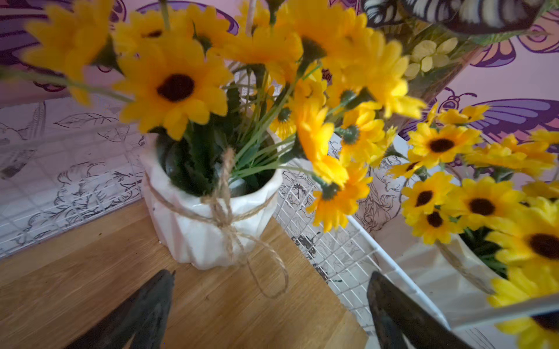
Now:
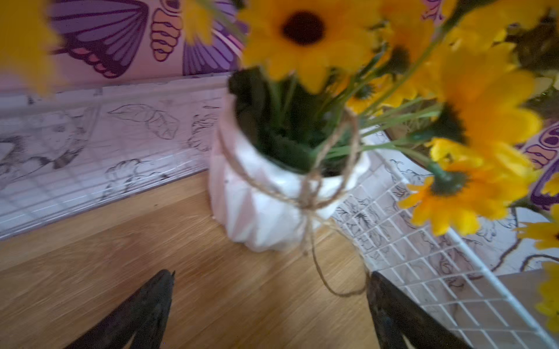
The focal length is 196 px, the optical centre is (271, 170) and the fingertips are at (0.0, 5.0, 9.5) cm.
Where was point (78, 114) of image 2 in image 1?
[22, 126]
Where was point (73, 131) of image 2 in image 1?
[19, 143]
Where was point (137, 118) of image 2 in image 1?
[85, 127]
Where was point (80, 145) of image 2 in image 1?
[27, 156]
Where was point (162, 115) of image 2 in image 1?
[111, 122]
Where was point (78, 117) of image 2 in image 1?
[23, 130]
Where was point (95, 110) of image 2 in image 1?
[40, 122]
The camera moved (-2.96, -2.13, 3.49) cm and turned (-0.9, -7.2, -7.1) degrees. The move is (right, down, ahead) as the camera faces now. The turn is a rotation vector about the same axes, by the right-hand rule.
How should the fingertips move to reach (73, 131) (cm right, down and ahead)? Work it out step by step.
Same point in image 1: (19, 143)
Lens distortion: small
Corrected for the turn = (19, 143) rotated by (0.9, 7.2, 7.1) degrees = (79, 118)
Parallax in y = 118 - 131 = -13 px
Pixels from centre = 118 - 170 = -52 px
Depth = (focal length * move down - pixels from centre * move ahead) / parallax = (196 * (-2.13) - (-52) * 3.49) / (-13) = (-417.48 - (-181.48)) / (-13) = -236 / (-13) = 18.2 cm
Right of the camera = (x - centre x) * depth / focal length = (73 - 271) * 18.2 / 196 = -18.4 cm
Down from the camera = (y - centre y) * depth / focal length = (131 - 170) * 18.2 / 196 = -3.6 cm
Offset = (right, down, depth) - fingertips = (-18.4, -3.6, 18.2) - (0.0, 5.0, 9.5) = (-18.4, -8.6, 8.7) cm
Between the fingers? no
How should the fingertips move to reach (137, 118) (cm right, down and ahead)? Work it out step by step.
Same point in image 1: (85, 127)
Lens distortion: small
Corrected for the turn = (85, 127) rotated by (0.9, 7.2, 7.1) degrees = (132, 109)
Parallax in y = 109 - 118 = -9 px, too small to triangulate
Depth by eye ≈ 19.6 cm
Right of the camera ≈ -13.3 cm
Down from the camera ≈ -4.9 cm
Offset = (right, down, depth) - fingertips = (-13.3, -4.9, 19.6) - (0.0, 5.0, 9.5) = (-13.3, -9.9, 10.1) cm
Between the fingers? no
